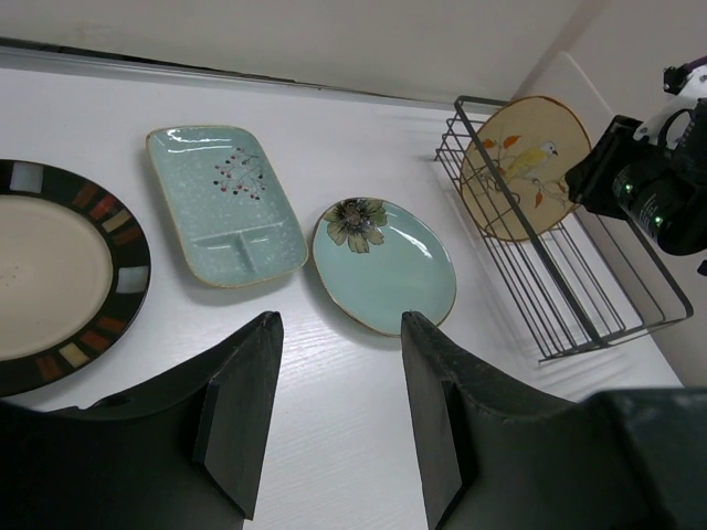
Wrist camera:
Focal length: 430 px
**Question:** Find the dark-rimmed cream plate. Give the pixel, then the depth in meters.
**Answer:** <55, 276>, 0.37 metres

**Question:** Where in the image can you see a pale mint rectangular plate?
**Answer:** <224, 204>

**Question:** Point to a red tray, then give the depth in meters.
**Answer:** no red tray in this image

**Question:** I'm about to grab the teal round plate. How wide is it? No need to be exact.
**Answer:** 0.20 metres

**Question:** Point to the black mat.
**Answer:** black mat not found

